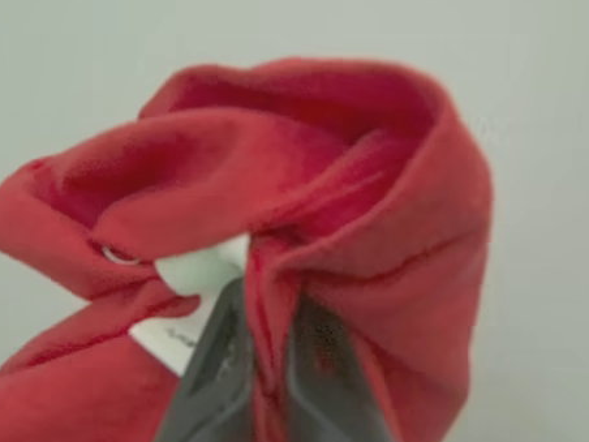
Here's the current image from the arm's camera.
the point at column 581, row 243 camera depth: 44.9 centimetres
measured distance the point at column 498, row 37 to the point at column 506, row 393: 25.6 centimetres
the point at column 555, row 359 distance to camera: 46.7 centimetres
3D distance between the point at column 555, row 359 and the point at column 581, row 243: 8.9 centimetres
the point at column 484, row 104 camera depth: 43.2 centimetres
real distance the point at column 12, row 138 to the point at column 484, row 104: 32.1 centimetres
